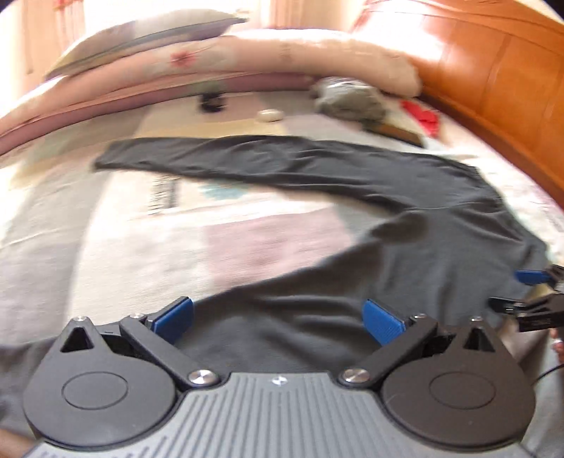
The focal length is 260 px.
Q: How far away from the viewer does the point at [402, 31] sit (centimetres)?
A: I'd say 93.0 centimetres.
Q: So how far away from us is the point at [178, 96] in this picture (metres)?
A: Roughly 0.717 metres.
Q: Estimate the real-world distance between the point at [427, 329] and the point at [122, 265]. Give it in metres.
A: It's about 0.299 metres.
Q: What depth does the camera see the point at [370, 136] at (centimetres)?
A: I'd estimate 55.0 centimetres.
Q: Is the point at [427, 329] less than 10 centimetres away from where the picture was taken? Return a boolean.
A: True
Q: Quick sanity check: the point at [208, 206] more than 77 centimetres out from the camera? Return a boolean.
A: False
